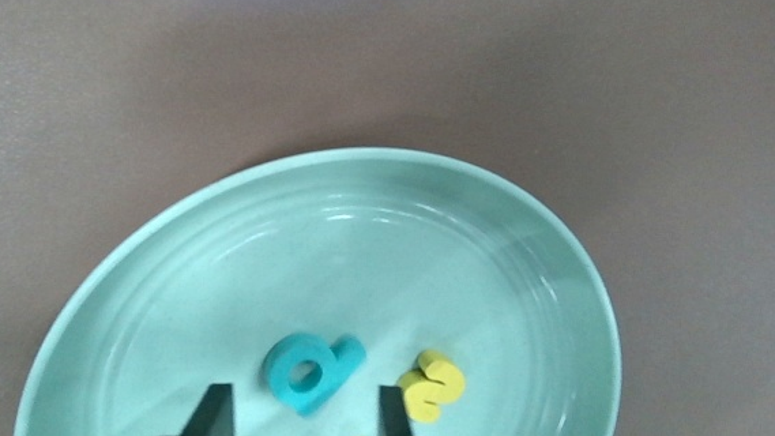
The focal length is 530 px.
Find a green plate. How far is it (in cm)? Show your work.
Pixel: (403, 250)
Edges: (41, 348), (617, 348)
Apparent size = 617 - 41 = 576 px
Actual size ~ 18.3 cm
Distance from the camera = focal length * actual size / apparent size = 530 * 18.3 / 576 = 16.8 cm
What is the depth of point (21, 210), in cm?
15.6
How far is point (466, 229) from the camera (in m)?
0.18
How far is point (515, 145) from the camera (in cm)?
18.6
